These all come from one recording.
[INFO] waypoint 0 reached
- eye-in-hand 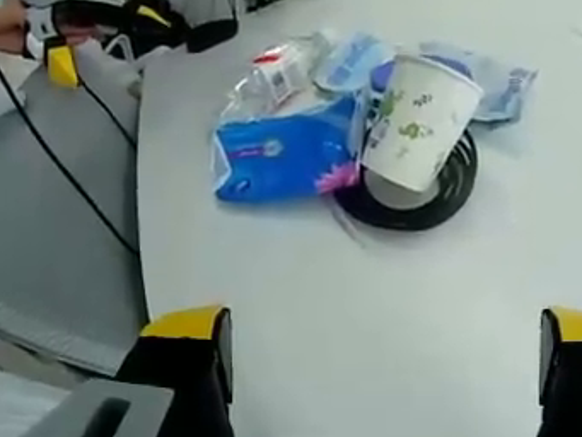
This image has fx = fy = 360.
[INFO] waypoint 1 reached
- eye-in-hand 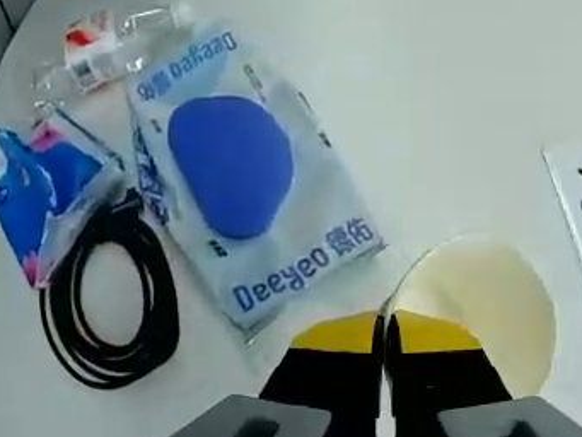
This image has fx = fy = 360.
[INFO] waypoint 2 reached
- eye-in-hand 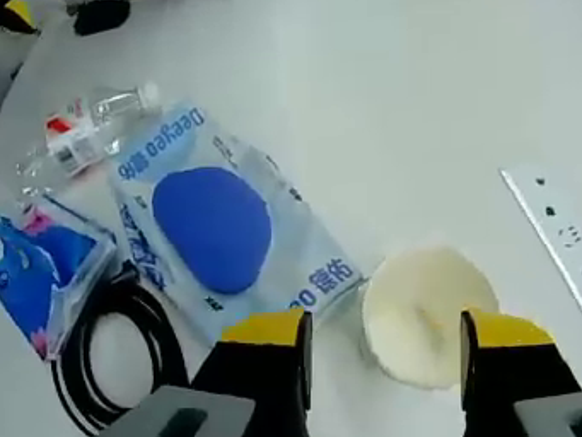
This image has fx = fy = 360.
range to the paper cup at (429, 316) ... 153 mm
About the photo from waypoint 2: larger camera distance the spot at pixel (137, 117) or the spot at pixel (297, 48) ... The spot at pixel (297, 48)
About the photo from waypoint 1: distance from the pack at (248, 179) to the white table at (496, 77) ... 238 mm
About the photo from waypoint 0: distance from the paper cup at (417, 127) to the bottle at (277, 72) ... 189 mm
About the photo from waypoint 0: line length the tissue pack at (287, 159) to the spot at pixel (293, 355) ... 150 mm
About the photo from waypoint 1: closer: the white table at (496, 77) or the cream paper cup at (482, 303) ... The cream paper cup
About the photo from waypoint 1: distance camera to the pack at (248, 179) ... 227 mm
